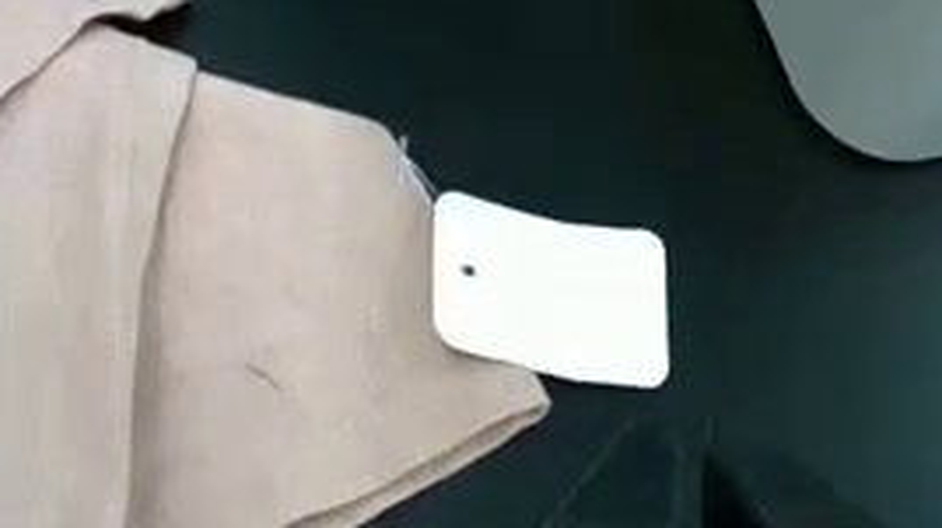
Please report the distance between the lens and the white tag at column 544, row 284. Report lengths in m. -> Roughly 0.225 m.
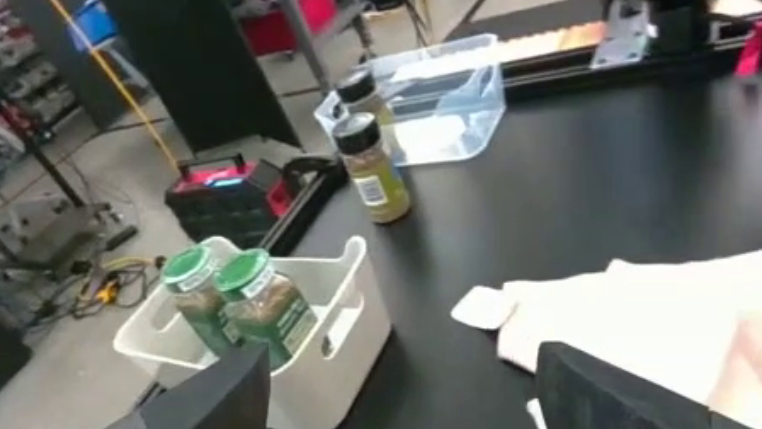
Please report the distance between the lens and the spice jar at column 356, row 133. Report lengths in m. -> Roughly 0.510 m.
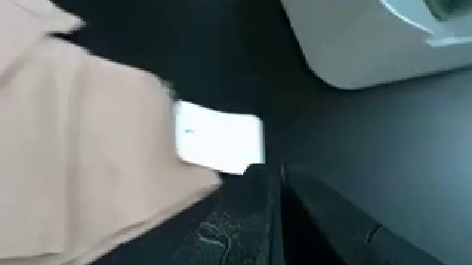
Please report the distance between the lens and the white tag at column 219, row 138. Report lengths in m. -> Roughly 0.253 m.
